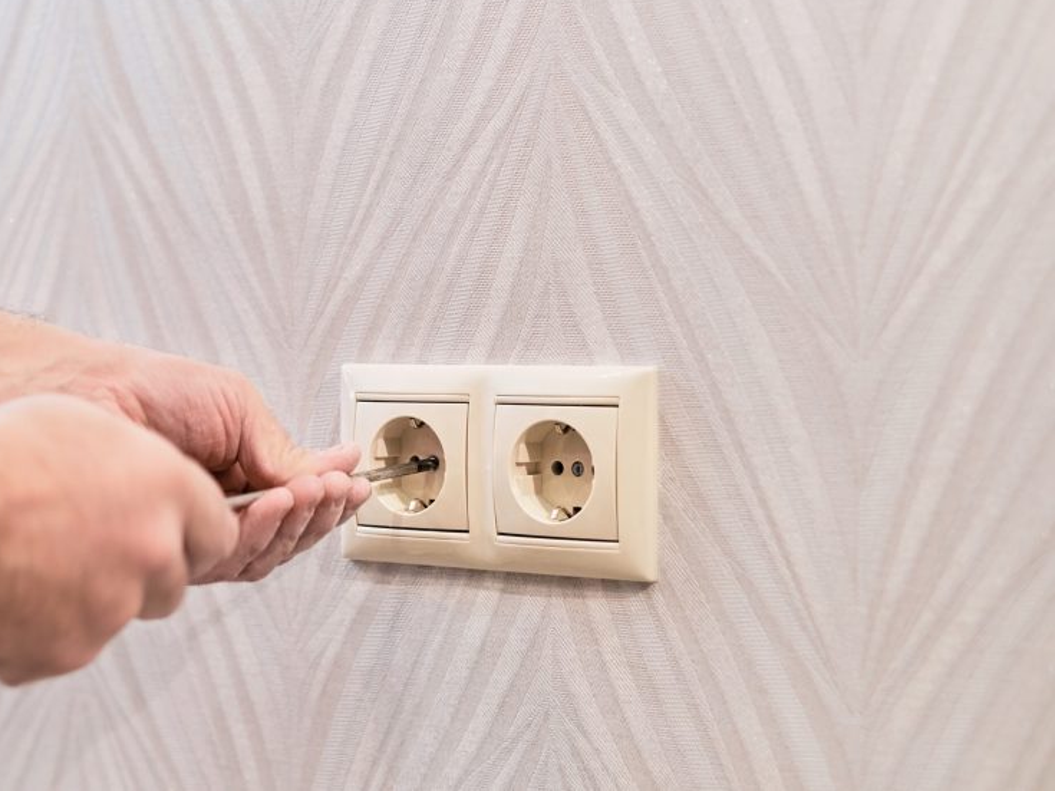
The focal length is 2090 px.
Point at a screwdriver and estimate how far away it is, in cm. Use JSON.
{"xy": [369, 475], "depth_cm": 96.4}
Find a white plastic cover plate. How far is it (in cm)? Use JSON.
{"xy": [517, 467], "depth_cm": 96.2}
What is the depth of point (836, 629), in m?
0.904
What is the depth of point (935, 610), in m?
0.888
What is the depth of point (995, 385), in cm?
88.2
